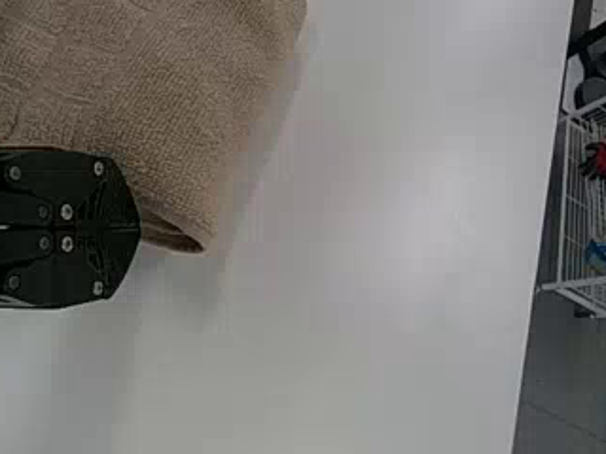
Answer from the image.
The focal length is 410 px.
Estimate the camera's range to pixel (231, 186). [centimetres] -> Maybe 24 cm.
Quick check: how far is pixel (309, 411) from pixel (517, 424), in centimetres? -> The distance is about 135 cm.
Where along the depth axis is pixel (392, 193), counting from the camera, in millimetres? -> I'd say 285 mm.
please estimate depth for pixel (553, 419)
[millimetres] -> About 1353 mm.
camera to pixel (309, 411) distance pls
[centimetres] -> Around 22 cm.
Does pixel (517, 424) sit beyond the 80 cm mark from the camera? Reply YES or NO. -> YES.
